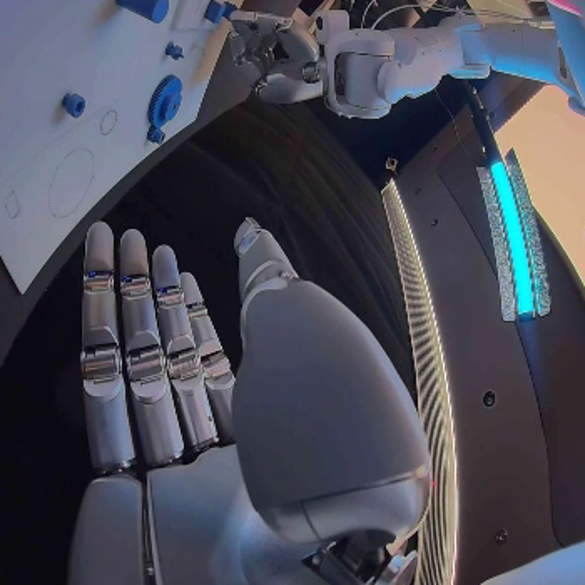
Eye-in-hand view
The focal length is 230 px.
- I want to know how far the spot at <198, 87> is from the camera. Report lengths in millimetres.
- 302 millimetres
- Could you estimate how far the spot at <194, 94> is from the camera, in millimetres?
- 308 millimetres
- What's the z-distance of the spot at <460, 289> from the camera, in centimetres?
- 134.4 centimetres
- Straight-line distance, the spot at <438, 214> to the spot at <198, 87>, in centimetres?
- 215.0 centimetres
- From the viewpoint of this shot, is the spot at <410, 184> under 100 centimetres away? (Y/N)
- N
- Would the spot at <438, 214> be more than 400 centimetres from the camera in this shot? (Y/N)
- N
